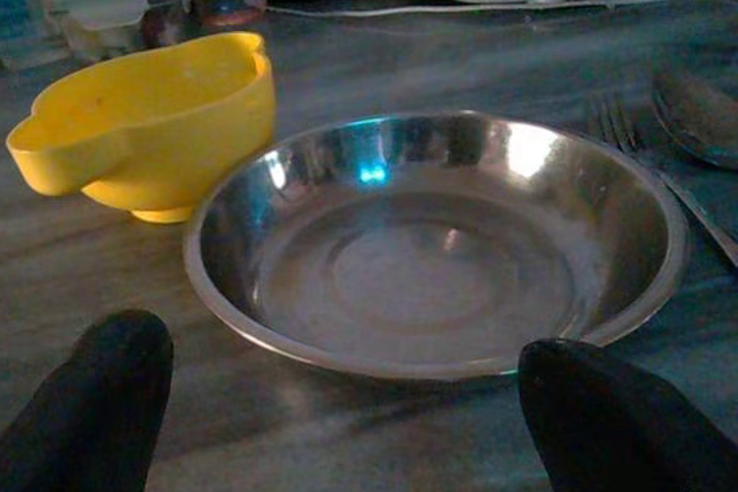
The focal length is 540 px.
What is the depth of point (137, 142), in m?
0.20
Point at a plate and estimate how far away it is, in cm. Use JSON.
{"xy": [429, 248], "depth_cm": 21.2}
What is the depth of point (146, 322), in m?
0.09
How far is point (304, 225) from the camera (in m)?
0.22
